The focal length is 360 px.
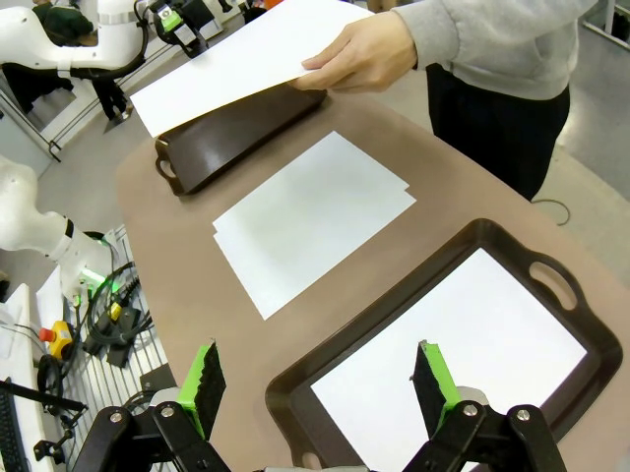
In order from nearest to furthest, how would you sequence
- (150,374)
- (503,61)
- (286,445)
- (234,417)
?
(286,445) < (234,417) < (503,61) < (150,374)

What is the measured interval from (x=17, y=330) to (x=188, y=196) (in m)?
0.805

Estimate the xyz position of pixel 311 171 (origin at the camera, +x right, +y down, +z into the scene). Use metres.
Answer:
(-0.009, -0.137, 0.640)

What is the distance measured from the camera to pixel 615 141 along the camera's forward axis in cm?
138.1

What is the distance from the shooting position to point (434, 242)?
0.493m

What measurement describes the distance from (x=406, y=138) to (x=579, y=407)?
51.5cm

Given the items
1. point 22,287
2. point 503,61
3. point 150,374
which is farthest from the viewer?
point 22,287

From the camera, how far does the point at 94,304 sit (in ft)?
2.610

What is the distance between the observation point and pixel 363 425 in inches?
15.48

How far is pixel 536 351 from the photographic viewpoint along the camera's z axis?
36.8 cm

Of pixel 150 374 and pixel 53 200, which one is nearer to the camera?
pixel 150 374

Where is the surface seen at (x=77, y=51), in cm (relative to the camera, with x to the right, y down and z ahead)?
(-46.5, -37.9, 50.3)

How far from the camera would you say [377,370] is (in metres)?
0.424

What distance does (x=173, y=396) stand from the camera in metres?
0.101

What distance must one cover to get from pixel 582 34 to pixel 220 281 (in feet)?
10.324

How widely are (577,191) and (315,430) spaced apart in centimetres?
160.7

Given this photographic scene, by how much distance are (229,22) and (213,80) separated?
14.506 feet

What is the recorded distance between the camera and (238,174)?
0.698 metres

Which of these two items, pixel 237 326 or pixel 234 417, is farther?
pixel 237 326

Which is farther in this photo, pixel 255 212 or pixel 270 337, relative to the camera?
pixel 255 212

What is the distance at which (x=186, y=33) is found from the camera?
16.97 inches

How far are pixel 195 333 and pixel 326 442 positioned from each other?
10.74 inches

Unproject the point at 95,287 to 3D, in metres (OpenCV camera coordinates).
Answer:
(-0.597, 0.112, 0.832)
